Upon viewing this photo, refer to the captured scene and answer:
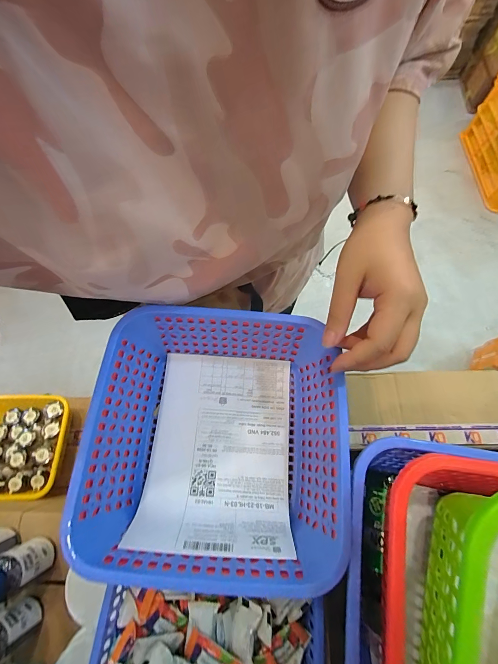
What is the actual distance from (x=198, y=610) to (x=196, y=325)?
28.1 cm

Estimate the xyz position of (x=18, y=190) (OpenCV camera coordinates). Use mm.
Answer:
(-124, -76, 155)

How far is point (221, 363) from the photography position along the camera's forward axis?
34.3cm

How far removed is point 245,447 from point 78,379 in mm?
500

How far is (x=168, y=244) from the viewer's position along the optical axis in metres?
0.22

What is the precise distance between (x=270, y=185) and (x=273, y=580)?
0.958 feet

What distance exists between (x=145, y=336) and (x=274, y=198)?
188 millimetres

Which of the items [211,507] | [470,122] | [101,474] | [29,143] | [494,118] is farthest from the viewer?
[470,122]

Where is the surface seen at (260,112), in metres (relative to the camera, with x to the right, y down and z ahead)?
(0.007, -0.131, 0.172)

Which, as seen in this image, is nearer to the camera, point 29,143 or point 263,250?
point 29,143

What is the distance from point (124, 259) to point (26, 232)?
0.06 meters

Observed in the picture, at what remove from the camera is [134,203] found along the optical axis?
0.621 feet

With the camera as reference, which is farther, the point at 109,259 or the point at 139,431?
the point at 139,431

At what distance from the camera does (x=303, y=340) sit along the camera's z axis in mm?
305

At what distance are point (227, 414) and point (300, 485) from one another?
106mm

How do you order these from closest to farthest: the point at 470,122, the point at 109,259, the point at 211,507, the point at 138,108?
the point at 138,108 < the point at 109,259 < the point at 211,507 < the point at 470,122

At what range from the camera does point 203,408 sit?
32.5 centimetres

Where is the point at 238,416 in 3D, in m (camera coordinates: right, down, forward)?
(-0.012, 0.095, 0.324)

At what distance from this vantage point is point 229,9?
0.14 m

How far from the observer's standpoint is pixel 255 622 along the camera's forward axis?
0.930 ft

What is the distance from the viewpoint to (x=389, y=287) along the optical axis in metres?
0.22

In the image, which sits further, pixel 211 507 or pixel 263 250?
pixel 211 507

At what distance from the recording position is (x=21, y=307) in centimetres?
58.1
